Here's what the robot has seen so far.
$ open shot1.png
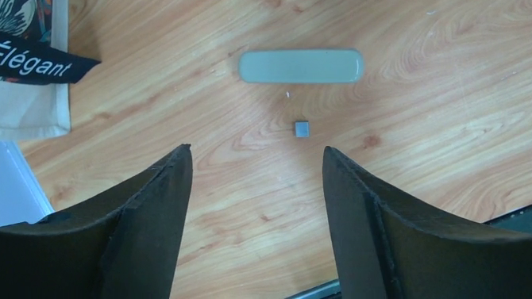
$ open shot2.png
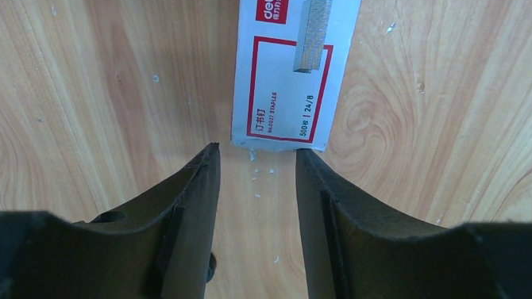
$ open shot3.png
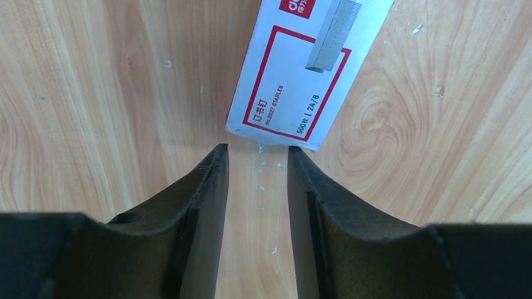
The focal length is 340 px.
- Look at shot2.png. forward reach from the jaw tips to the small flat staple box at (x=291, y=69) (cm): 0.7
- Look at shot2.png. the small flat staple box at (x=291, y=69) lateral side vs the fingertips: right
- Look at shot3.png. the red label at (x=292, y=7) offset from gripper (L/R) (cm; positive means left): -1.1
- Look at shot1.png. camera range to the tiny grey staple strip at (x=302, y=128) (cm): 32.5
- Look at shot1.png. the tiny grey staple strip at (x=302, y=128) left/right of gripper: right
